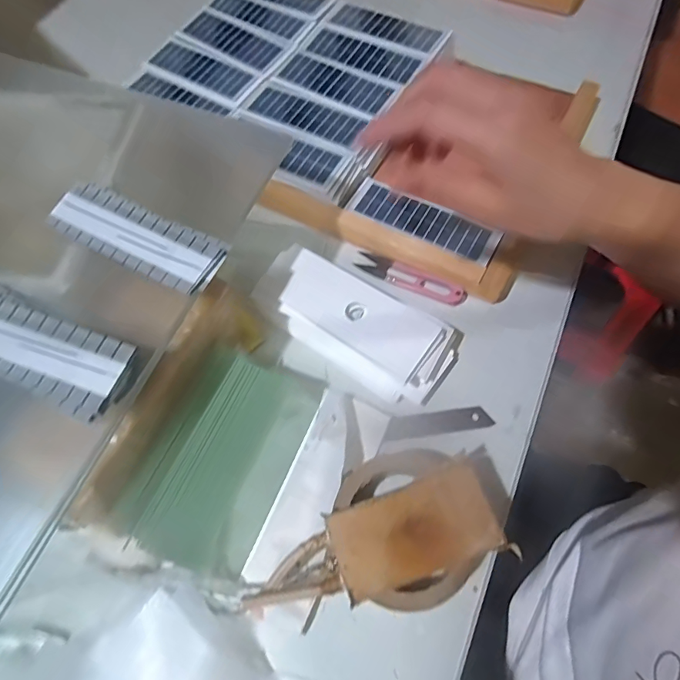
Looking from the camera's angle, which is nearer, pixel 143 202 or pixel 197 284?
pixel 197 284

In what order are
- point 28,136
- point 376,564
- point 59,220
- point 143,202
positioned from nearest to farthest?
point 376,564 → point 59,220 → point 28,136 → point 143,202

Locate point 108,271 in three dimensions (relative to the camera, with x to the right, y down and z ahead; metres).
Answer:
(-0.159, -0.047, 0.304)

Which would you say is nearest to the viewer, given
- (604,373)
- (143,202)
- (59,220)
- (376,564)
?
(376,564)

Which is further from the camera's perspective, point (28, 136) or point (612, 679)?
point (28, 136)

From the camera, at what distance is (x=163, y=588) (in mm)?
278

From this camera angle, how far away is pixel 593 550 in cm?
34.2

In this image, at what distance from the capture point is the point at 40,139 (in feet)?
1.189

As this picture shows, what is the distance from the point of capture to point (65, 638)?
0.903ft

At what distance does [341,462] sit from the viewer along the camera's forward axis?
30.3 cm

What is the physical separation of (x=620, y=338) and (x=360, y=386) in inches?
35.84

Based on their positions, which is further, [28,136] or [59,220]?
[28,136]

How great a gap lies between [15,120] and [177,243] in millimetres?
210

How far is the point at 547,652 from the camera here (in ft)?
1.121

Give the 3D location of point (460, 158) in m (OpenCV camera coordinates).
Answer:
(0.066, -0.098, 0.240)

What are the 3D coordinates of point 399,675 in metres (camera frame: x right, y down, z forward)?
(0.037, 0.209, 0.275)

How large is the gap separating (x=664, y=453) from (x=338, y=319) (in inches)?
43.36

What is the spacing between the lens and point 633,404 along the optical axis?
3.630 feet

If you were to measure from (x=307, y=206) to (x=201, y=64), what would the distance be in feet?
0.749

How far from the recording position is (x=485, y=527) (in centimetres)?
26.5

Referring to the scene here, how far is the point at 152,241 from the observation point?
29.2cm

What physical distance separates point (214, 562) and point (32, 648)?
0.114 meters

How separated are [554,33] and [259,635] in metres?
0.767
